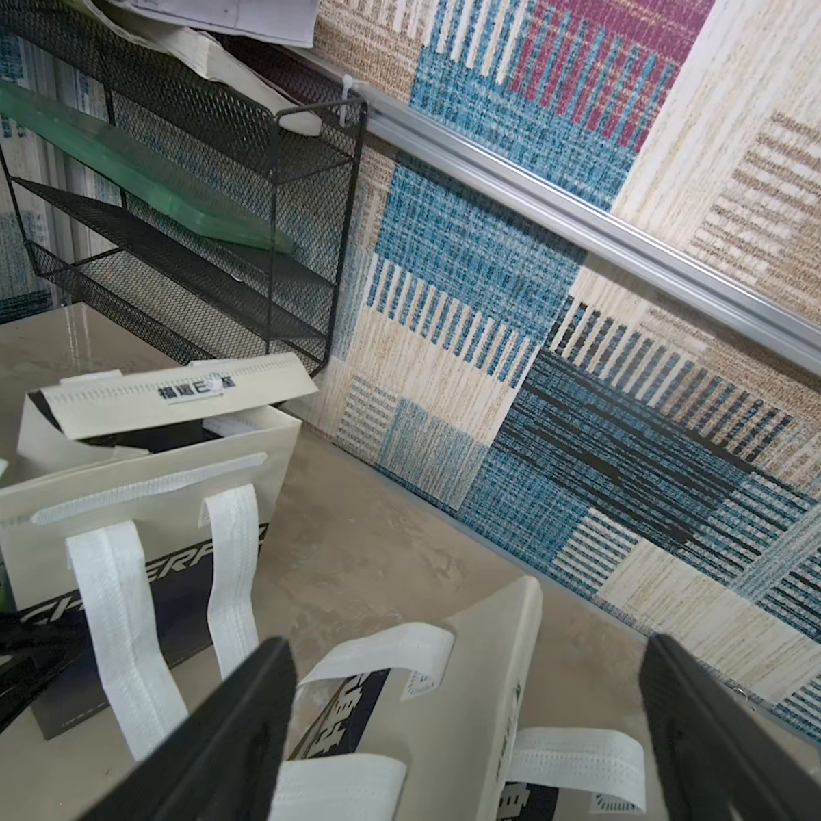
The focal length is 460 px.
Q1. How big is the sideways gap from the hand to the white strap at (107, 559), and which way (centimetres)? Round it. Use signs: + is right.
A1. -18

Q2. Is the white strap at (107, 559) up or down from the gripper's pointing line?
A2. down

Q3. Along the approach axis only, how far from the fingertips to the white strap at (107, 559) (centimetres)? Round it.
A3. 11

